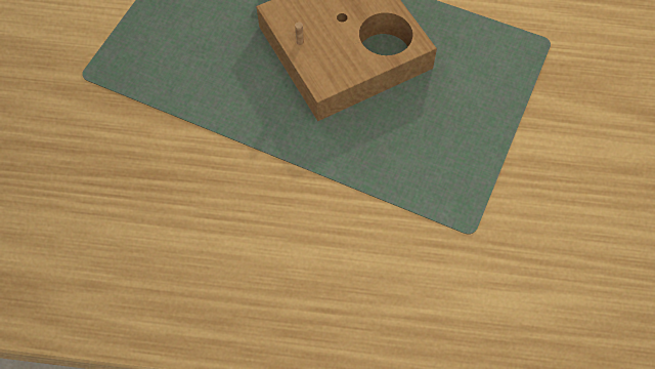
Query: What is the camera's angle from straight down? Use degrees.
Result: 27
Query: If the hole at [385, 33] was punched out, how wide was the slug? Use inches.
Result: 2.0
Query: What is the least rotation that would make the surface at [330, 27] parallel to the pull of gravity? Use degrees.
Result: 90
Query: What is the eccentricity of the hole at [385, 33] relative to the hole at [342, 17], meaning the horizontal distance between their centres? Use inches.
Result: 1.8
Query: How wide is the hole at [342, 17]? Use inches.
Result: 0.4
